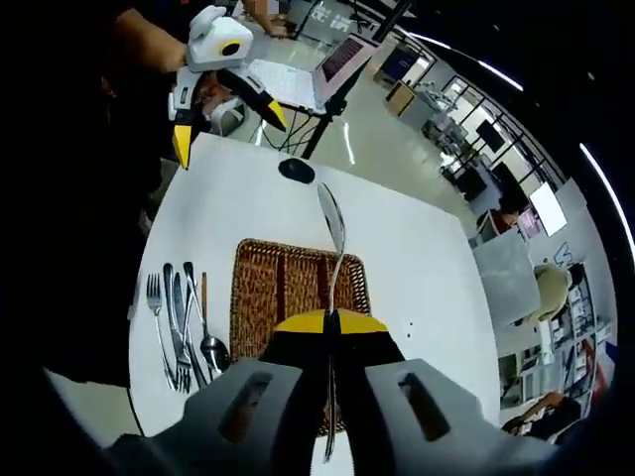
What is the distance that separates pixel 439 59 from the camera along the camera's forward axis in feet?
13.04

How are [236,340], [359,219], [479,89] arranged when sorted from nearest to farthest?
[236,340], [359,219], [479,89]

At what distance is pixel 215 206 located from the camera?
39.4 cm

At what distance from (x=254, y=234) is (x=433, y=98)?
5479 mm

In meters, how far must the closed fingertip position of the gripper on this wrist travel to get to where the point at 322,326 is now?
0.04

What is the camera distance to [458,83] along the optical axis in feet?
13.14

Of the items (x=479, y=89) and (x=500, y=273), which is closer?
(x=500, y=273)

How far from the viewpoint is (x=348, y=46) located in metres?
0.49

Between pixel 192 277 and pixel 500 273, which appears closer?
pixel 192 277

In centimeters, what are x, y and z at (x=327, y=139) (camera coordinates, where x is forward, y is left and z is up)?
(236.3, 0.6, 97.3)

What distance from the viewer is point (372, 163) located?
254.2cm

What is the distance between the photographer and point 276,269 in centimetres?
38.6

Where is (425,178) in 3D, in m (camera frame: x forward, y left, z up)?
(3.097, -1.565, 0.683)

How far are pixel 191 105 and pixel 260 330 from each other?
1.142ft

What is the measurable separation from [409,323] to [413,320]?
0.02m

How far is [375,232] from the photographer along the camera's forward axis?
578mm

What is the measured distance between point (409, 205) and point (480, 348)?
2.135 feet

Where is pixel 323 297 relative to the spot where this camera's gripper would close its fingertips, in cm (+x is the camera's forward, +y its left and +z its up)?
(26.7, 2.0, -9.5)

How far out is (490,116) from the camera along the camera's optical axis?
11.869ft

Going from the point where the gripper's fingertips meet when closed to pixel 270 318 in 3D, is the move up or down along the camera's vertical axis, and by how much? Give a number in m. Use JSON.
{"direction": "down", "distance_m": 0.116}

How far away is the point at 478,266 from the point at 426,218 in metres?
0.45

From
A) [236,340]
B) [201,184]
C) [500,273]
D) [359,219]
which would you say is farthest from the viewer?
[500,273]

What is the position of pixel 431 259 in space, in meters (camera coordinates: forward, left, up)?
(0.641, -0.347, -0.129)

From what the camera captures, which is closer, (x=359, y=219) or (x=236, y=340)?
(x=236, y=340)

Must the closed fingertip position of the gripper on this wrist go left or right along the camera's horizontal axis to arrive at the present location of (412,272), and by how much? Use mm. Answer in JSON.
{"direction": "right", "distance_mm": 232}

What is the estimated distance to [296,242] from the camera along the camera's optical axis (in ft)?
1.49

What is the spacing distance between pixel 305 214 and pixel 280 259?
0.14 metres
